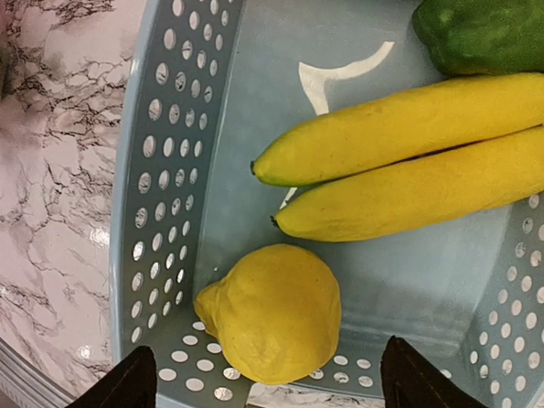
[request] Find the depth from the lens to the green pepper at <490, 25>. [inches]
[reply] 3.9 inches
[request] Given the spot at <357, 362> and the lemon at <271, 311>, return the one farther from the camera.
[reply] The spot at <357, 362>
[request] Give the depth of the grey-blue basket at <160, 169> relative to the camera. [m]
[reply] 0.130 meters
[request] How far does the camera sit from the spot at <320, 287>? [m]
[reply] 0.135 meters
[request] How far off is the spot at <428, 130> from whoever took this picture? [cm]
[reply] 13.5 centimeters
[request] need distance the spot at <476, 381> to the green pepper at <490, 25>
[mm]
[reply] 194 millimeters
